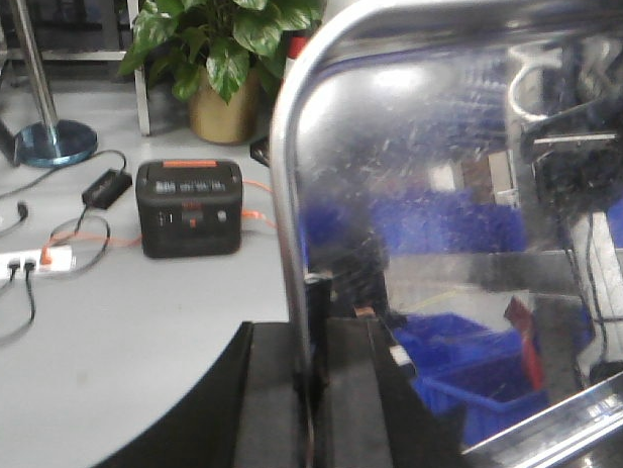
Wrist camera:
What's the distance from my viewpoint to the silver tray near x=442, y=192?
Roughly 17 centimetres.
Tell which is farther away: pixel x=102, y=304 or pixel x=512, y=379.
Pixel x=102, y=304.
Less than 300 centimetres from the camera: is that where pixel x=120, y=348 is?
Yes.
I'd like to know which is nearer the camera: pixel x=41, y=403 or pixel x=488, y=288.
Pixel x=488, y=288.
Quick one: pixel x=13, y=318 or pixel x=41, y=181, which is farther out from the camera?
Pixel x=41, y=181.
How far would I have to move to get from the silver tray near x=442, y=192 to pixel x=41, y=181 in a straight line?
Roughly 199 centimetres.
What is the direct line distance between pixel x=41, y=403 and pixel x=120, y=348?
Roughly 22 centimetres.
